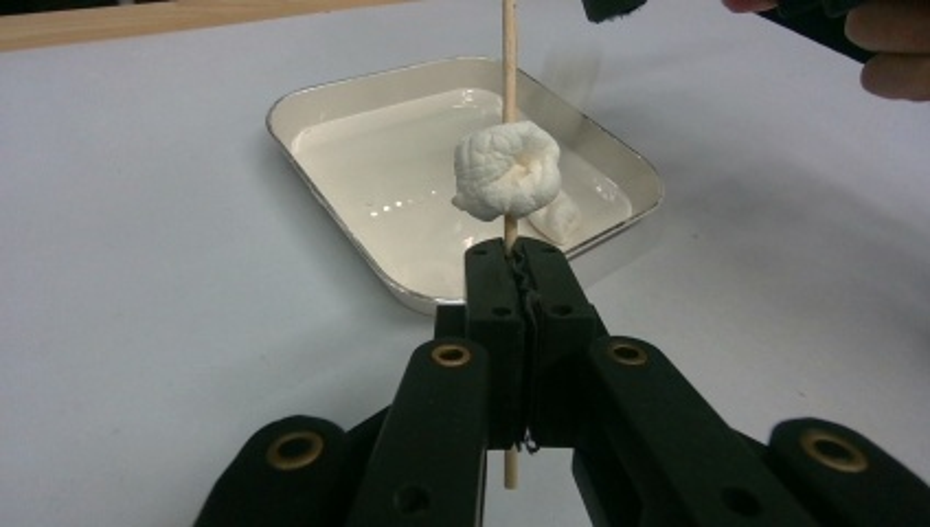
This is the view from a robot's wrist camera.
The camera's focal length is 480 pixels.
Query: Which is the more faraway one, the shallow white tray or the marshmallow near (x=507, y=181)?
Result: the shallow white tray
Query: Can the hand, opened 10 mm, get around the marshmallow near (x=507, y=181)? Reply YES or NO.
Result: NO
